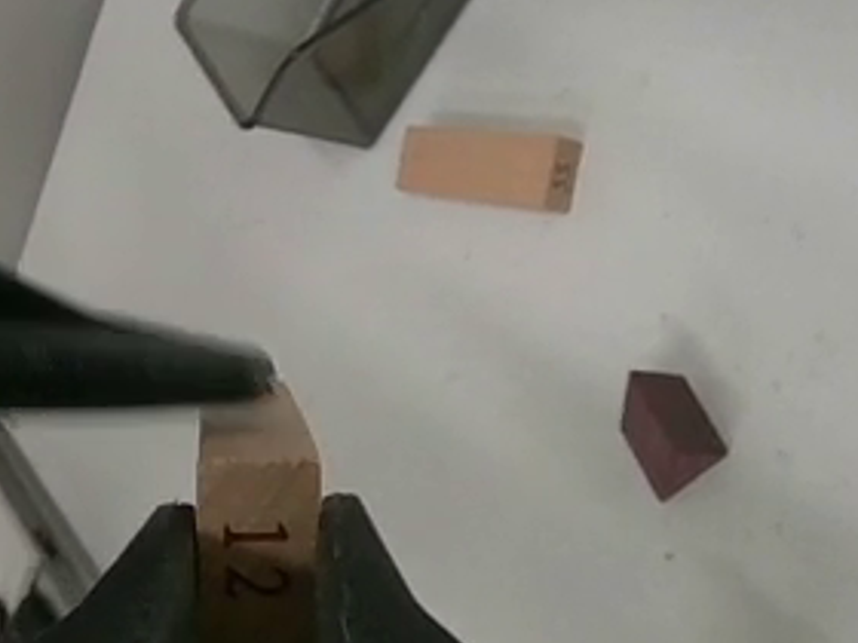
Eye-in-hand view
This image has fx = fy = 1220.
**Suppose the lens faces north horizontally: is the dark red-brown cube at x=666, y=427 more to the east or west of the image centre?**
east

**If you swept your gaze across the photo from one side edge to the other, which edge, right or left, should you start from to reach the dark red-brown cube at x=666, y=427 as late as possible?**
left

